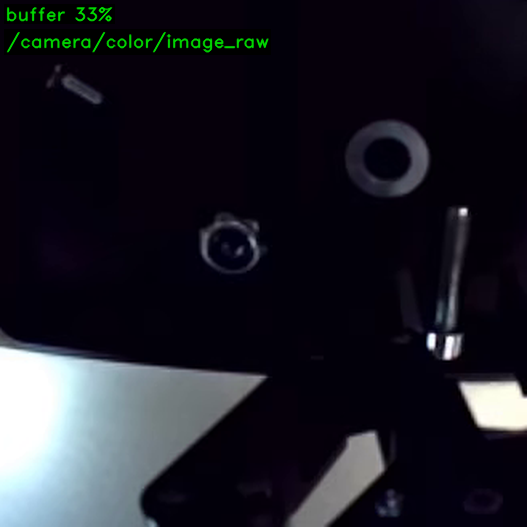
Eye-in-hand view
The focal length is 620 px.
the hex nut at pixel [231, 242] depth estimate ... 7.1 in
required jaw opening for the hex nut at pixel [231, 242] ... 0.8 in
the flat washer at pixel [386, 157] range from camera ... 6.7 in
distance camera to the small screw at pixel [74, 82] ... 6.2 in
